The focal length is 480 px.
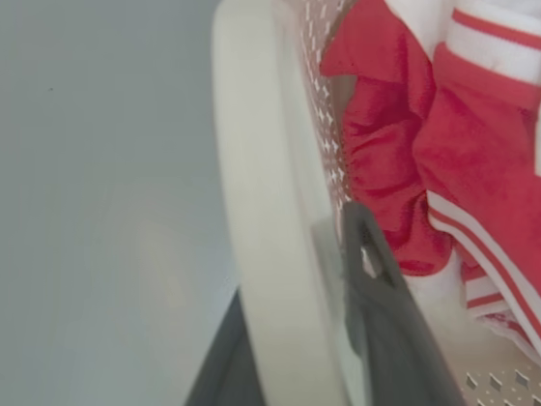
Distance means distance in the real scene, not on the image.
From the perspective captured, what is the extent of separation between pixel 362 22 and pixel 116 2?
0.995 feet

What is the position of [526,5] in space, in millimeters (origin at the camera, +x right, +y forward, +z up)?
(71, 118, 54)

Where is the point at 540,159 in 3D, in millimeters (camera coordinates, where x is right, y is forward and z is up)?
(73, 120, 11)

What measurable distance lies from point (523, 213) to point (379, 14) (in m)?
0.080

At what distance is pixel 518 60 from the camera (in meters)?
0.119

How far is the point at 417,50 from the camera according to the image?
0.150m

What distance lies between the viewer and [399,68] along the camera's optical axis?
0.157 metres

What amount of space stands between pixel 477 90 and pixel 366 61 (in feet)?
0.145

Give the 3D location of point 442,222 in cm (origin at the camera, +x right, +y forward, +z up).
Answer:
(5.9, 16.0, -0.7)

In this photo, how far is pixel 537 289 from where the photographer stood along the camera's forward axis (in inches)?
5.28

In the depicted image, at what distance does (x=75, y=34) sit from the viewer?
15.68 inches

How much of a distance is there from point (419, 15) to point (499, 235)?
0.248ft

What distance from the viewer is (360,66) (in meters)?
0.161

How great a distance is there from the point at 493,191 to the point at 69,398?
32.2cm

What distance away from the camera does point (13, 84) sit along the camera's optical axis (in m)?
0.406

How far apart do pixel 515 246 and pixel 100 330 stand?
0.291 metres

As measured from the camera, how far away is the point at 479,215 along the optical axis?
0.141 meters

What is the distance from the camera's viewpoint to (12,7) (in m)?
0.420
